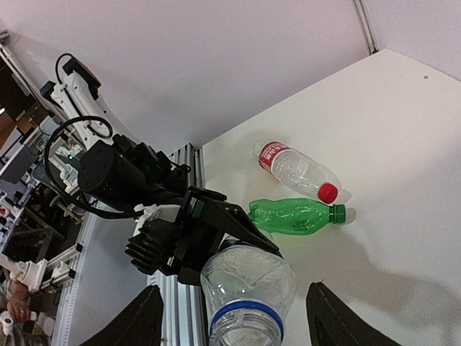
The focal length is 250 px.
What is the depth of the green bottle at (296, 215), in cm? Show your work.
True size ≈ 5.9 cm
Endpoints: (296, 198), (296, 235)
Size in the image = 235 - 198 = 37 px
Distance from the camera = focal length * true size / size in the image = 250 * 5.9 / 37 = 39.9 cm
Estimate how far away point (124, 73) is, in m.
0.64
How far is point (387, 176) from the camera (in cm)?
36.7
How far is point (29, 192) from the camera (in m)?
2.85
